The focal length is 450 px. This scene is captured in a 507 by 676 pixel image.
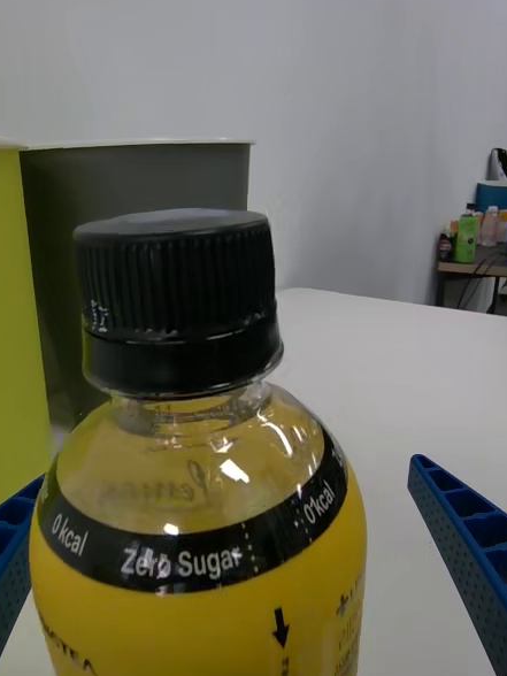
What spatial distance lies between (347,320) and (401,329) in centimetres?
7.6

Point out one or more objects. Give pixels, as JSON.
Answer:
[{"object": "bottle", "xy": [202, 527]}]

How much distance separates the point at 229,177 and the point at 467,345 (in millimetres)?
374

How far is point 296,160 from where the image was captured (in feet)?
2.462

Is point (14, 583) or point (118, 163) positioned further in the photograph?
point (118, 163)

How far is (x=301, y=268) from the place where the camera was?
0.833 metres

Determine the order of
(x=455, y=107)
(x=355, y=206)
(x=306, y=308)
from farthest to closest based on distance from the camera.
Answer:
1. (x=455, y=107)
2. (x=355, y=206)
3. (x=306, y=308)

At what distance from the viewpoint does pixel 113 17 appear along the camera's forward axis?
439 mm

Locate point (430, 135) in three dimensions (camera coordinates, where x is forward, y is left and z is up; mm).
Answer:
(1291, -503, 577)

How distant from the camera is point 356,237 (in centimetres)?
101.1

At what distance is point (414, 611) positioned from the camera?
0.748 feet

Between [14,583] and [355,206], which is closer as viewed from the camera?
[14,583]

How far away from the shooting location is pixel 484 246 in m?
1.832

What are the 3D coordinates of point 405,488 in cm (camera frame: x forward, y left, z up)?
(31.7, -10.7, -10.6)

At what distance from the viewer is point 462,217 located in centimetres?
156.2

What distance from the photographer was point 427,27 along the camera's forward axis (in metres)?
1.104

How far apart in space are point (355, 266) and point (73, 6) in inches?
29.69

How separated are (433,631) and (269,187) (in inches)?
24.27
